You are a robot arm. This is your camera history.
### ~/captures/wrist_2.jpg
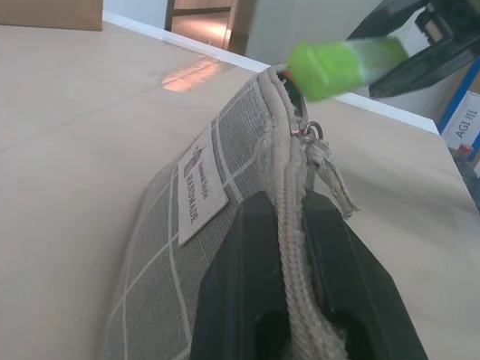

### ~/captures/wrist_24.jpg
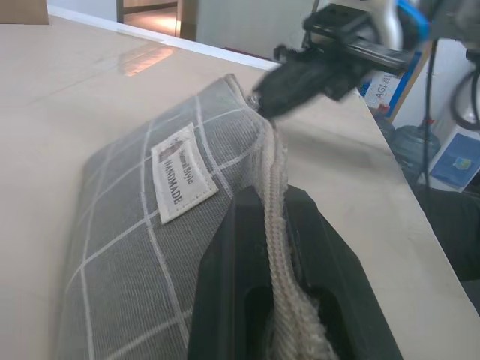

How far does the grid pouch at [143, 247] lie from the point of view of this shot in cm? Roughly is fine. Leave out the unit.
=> 12
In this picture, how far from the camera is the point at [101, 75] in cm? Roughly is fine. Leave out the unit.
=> 39
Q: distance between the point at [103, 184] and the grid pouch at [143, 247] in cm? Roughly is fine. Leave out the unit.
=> 8
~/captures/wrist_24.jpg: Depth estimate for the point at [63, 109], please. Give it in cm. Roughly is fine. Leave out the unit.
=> 29
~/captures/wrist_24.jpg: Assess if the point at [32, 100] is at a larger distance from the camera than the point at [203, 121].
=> Yes.
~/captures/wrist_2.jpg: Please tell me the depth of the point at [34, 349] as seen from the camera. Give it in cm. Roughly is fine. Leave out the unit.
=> 15
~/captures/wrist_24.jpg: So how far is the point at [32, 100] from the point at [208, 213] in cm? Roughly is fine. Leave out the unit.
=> 28
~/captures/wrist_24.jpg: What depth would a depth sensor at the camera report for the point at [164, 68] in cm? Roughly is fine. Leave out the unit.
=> 47
